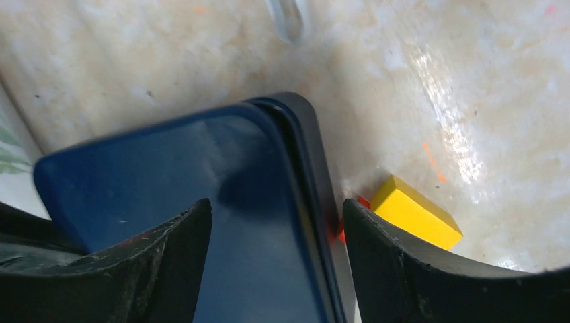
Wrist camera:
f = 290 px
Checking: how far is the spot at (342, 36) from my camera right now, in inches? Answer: It's 7.1 in away.
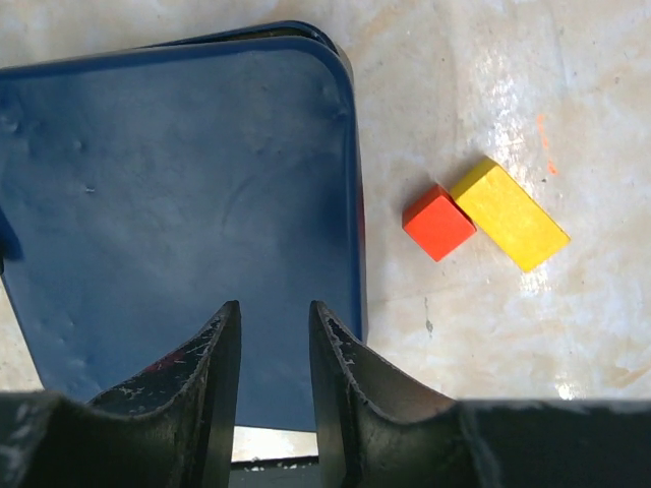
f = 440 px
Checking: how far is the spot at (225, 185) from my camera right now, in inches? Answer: It's 7.2 in away.
